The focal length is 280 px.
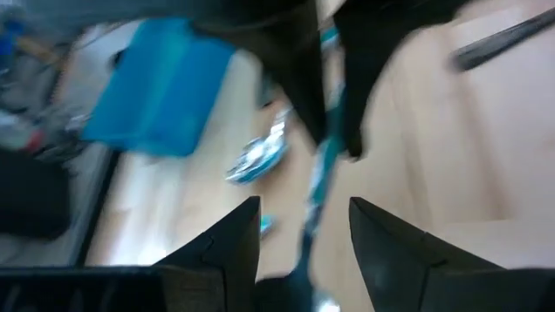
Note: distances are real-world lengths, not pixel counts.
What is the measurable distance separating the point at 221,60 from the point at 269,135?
0.14 m

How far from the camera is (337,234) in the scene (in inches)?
7.75

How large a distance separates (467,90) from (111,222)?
37.8cm

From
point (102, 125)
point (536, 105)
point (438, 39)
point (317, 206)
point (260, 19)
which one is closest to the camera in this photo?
point (260, 19)

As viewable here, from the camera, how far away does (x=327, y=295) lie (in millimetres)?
183

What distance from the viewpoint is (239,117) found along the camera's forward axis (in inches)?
11.71

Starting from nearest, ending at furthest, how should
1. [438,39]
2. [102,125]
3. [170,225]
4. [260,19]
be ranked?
[260,19], [438,39], [170,225], [102,125]

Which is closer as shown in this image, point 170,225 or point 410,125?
point 410,125

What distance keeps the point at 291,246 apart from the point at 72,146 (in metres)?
2.85

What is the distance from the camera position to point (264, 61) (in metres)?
0.10

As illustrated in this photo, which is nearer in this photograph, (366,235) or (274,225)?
(366,235)

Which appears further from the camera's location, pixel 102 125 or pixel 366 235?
pixel 102 125

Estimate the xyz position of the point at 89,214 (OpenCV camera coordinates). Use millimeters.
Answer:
(-230, 72, 343)

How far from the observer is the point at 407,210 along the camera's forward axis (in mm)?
181

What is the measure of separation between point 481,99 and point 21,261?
9.475ft

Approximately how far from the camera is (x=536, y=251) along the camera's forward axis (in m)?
0.14

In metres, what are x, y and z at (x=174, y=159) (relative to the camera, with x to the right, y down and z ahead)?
(-0.117, 0.004, 0.323)

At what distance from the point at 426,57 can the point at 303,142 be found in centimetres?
11.7

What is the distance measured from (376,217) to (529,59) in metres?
0.18

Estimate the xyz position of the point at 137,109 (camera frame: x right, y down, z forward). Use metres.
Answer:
(-0.184, -0.061, 0.371)

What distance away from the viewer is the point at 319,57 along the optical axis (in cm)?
11.2

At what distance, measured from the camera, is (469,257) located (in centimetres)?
6.1

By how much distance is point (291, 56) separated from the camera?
0.10 meters
